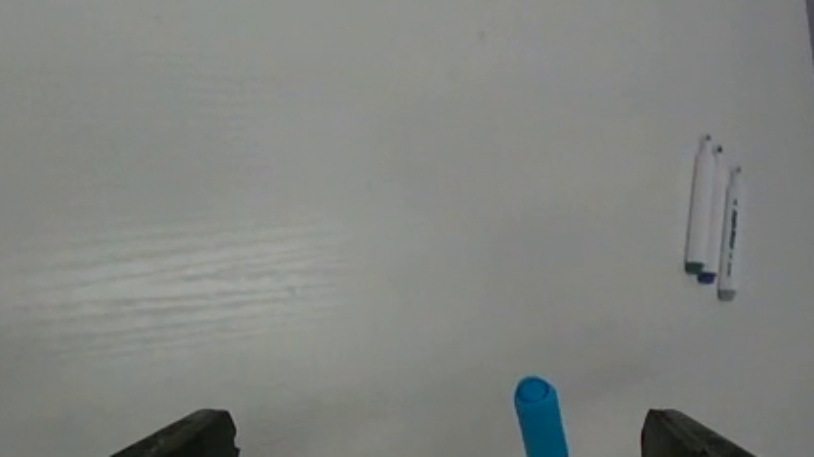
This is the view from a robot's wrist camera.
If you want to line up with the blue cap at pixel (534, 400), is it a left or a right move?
Right.
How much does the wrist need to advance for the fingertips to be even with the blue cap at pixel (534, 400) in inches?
Approximately 1.7 inches.
